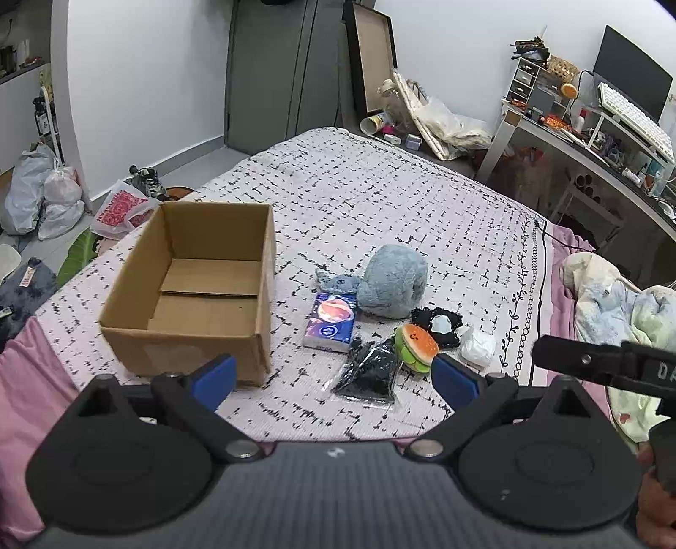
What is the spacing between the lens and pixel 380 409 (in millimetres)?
303

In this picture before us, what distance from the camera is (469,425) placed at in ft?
0.22

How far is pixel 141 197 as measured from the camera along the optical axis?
3.465 feet

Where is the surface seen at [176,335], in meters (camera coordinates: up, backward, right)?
(-0.045, -0.232, -0.129)

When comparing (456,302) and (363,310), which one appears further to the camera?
(456,302)

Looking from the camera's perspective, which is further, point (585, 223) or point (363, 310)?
point (585, 223)

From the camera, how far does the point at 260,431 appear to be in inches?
10.34

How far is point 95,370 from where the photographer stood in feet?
0.90

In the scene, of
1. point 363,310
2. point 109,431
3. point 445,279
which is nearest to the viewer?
point 109,431

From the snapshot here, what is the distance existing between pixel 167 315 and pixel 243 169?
0.37 m

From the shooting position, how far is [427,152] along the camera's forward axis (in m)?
0.91

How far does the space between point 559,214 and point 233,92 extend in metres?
1.71

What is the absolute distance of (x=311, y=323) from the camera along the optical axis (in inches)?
13.83

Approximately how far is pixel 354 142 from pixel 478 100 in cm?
63.7

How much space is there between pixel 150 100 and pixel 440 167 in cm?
128.8

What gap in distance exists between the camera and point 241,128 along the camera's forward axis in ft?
5.27

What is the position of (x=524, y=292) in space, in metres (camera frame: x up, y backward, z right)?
(-0.019, -0.447, 0.309)

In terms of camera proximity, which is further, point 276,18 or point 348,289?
point 276,18

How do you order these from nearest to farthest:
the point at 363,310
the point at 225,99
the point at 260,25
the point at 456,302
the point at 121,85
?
the point at 363,310 < the point at 456,302 < the point at 121,85 < the point at 260,25 < the point at 225,99

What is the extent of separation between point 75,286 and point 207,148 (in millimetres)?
1520

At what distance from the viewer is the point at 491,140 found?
0.82 metres

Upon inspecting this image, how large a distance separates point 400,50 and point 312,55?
0.42m

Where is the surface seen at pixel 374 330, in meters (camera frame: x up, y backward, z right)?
(-0.059, -0.373, 0.048)
